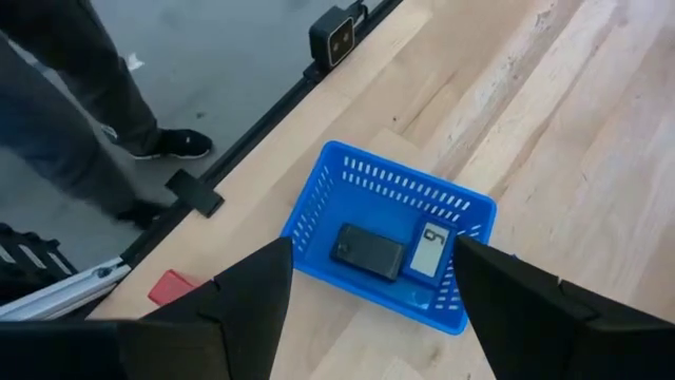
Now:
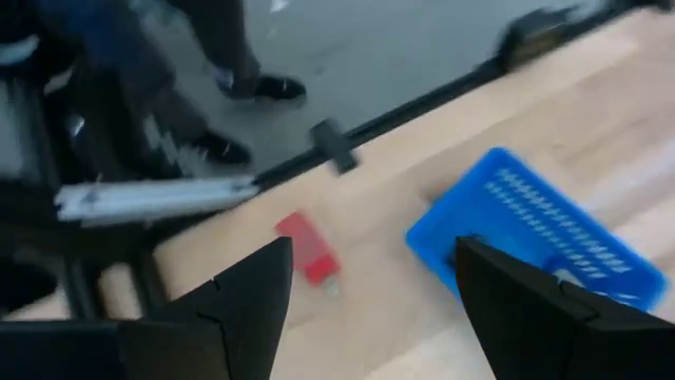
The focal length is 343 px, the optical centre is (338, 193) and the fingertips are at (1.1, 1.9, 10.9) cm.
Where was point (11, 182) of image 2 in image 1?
out of view
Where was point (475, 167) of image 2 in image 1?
[316, 166]
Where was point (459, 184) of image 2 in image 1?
[307, 187]
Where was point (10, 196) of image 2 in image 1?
out of view
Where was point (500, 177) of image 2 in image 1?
[348, 165]
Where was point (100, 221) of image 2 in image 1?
out of view
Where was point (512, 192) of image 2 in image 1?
[362, 175]
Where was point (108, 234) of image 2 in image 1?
out of view
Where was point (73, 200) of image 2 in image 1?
out of view
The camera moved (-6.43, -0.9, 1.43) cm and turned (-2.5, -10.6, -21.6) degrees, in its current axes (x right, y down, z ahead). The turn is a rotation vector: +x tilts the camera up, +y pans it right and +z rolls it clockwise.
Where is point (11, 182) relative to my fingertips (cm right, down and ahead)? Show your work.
Match in image 1: out of view, so can't triangulate
Estimated depth ≈ 19.3 cm
Right of the camera ≈ -18.7 cm
Down from the camera ≈ -0.6 cm
From the fingertips = (right, down, depth) − fingertips = (-18.7, -0.6, 19.3) − (1.1, 1.9, 10.9) = (-19.8, -2.5, 8.4) cm
Would the fingertips close on that exact spot? no
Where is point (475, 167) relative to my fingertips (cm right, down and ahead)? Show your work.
Match in image 1: (316, 166)
Lens distortion: small
Without the rotation = (316, 166) rotated by (2.5, 10.6, 21.6) degrees = (393, 157)
Shift in x = 393 − 475 = -82 px
Pixels from centre = 393 − 338 = 55 px
Depth = (focal length × move right − pixels from centre × move ahead) ÷ shift = (343 × (-6.43) − 55 × 1.43) ÷ (-82) = (-2205.49 − 78.65) ÷ (-82) = -2284.14 ÷ (-82) = 27.9 cm
Right of the camera = (x − centre x) × depth ÷ focal length = (475 − 338) × 27.9 ÷ 343 = 11.1 cm
Down from the camera = (y − centre y) × depth ÷ focal length = (167 − 193) × 27.9 ÷ 343 = -2.1 cm
From the fingertips = (right, down, depth) − fingertips = (11.1, -2.1, 27.9) − (1.1, 1.9, 10.9) = (10.0, -4.0, 17.0) cm
Would the fingertips close on that exact spot? no
